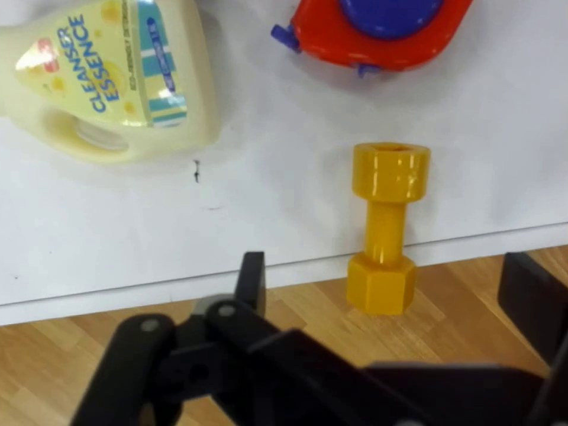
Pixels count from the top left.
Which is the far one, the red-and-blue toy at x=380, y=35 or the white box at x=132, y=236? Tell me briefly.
Probably the white box.

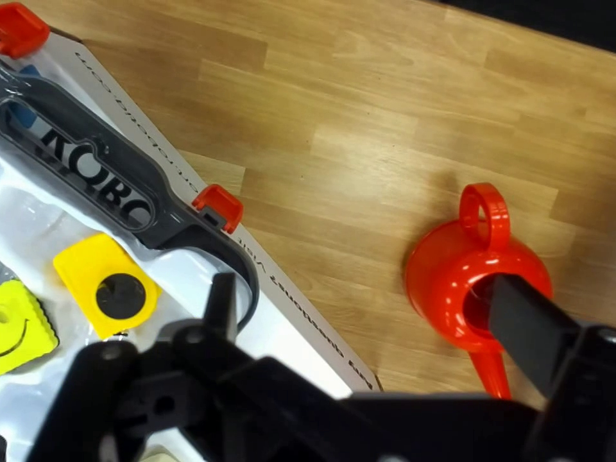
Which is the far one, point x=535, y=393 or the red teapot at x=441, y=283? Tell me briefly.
Probably point x=535, y=393.

